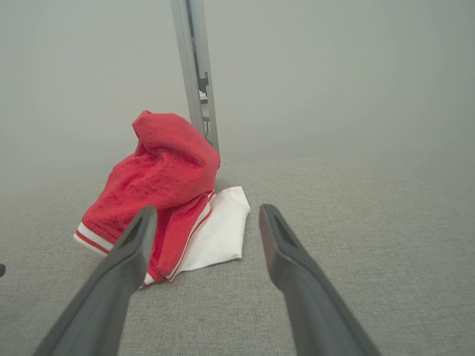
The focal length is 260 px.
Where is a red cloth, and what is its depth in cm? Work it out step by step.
Position in the image: (164, 178)
Endpoints: (113, 169), (200, 215)
Apparent size = √((200 − 113)² + (215 − 169)²) = 98 px
Actual size ≈ 9.7 cm
Depth = focal length × actual size / apparent size = 260 × 9.7 / 98 = 25.7 cm
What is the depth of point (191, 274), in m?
0.239
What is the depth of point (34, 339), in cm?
20.5
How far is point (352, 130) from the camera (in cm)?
68.7
